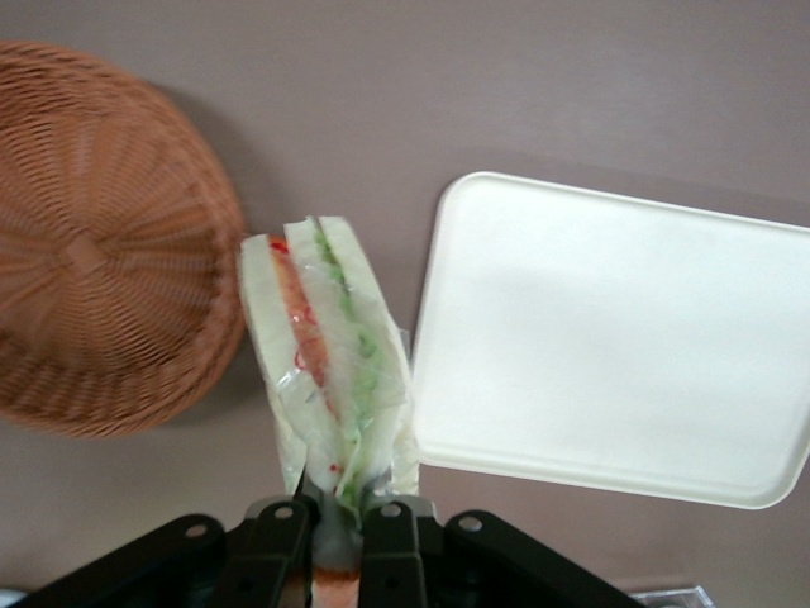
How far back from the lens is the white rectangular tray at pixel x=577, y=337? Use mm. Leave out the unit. 431
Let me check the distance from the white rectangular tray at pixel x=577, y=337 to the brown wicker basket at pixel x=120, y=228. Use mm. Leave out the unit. 393
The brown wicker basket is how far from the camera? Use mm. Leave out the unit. 394
